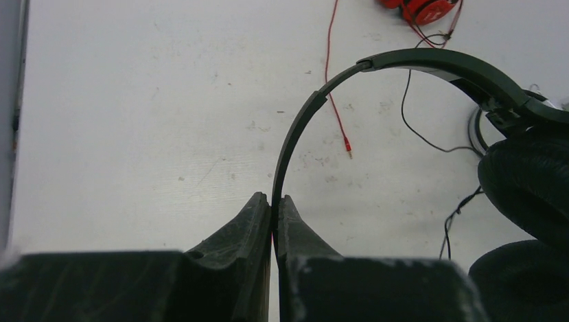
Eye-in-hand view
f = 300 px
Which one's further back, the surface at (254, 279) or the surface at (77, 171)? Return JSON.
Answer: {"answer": "surface at (77, 171)"}
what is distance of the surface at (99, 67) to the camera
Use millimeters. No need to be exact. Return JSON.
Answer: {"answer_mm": 475}
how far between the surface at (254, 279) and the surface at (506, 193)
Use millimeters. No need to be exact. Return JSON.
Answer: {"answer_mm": 138}
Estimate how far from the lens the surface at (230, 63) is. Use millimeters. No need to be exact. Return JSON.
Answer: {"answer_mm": 512}
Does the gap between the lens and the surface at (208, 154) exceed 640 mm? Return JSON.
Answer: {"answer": false}
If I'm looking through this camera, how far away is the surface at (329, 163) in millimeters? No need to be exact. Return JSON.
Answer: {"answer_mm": 500}
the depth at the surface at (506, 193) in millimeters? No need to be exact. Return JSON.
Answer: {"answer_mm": 147}
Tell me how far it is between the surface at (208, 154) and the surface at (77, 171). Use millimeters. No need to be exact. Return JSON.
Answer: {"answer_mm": 191}
